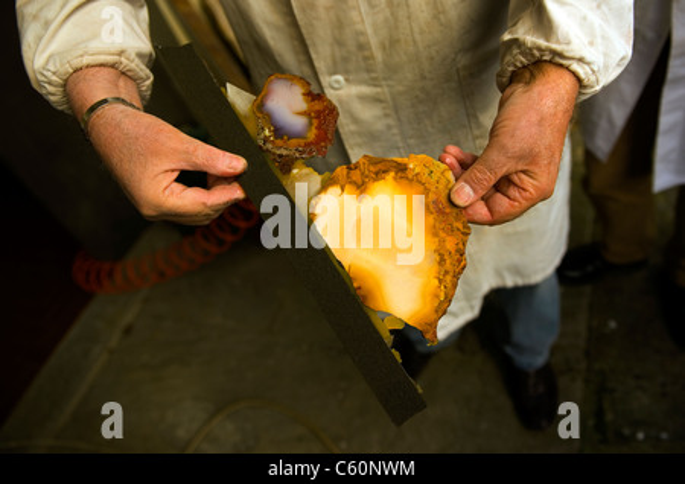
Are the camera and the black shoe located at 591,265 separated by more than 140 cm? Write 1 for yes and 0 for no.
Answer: 1
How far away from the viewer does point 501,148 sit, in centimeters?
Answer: 96.0 cm
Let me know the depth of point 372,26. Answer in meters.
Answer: 1.059 m
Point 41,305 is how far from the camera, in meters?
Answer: 1.999 m
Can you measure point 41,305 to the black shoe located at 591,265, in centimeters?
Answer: 139.5 cm
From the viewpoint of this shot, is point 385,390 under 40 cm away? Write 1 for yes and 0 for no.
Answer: 0
